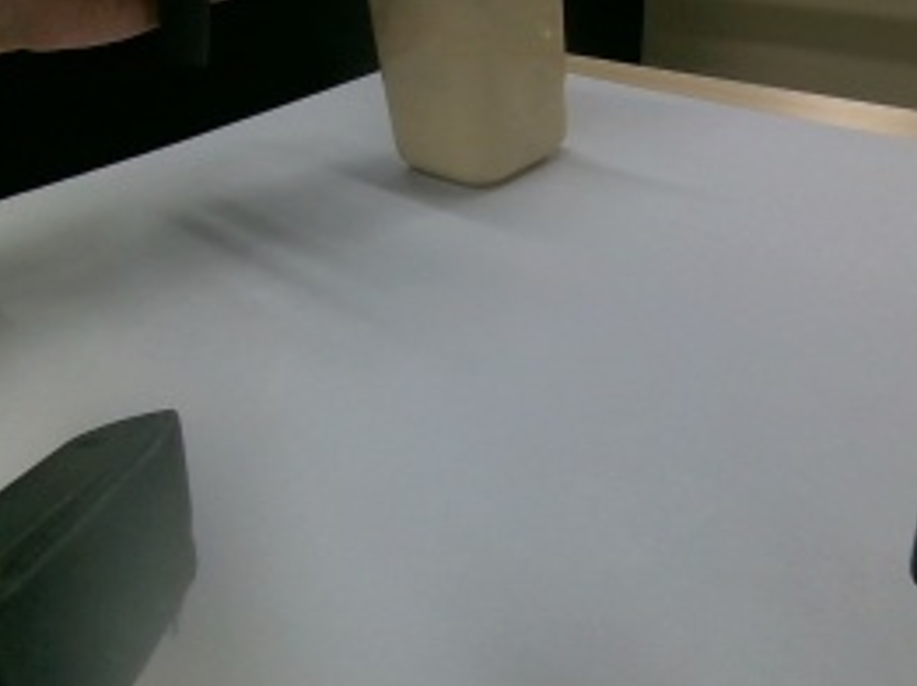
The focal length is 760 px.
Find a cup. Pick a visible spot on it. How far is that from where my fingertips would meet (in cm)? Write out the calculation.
Where the fingertips would meet: pixel (541, 431), depth: about 11.2 cm
Cup: pixel (470, 22), depth: about 36.5 cm
Forward = object depth - fingertip depth = 36.5 - 11.2 = 25.3 cm
Right of the fingertips: about -1.4 cm
Down from the fingertips: about -18.2 cm
Distance = sqrt(forward^2 + right^2 + down^2) = sqrt(25.3^2 + (-1.4)^2 + (-18.2)^2) = 31.2 cm
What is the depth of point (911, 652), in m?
0.181
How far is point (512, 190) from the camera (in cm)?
41.8
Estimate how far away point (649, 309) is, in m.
0.309
